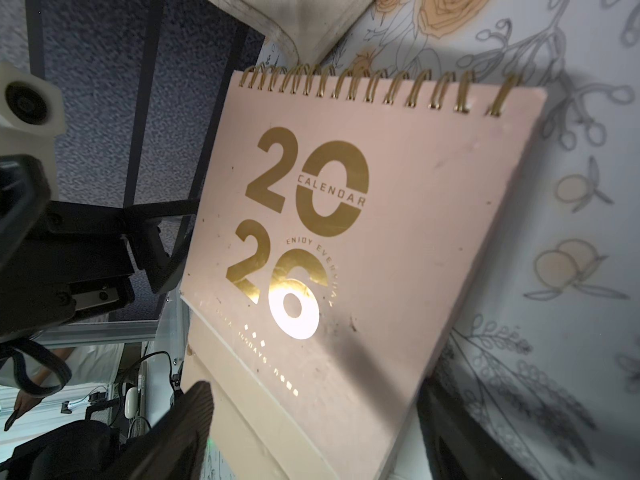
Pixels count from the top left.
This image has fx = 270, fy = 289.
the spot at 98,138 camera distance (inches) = 13.0
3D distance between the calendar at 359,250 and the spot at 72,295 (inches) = 6.4
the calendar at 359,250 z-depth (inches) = 4.1
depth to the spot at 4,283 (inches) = 4.6
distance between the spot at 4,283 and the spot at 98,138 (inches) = 11.3
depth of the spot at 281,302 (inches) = 5.1
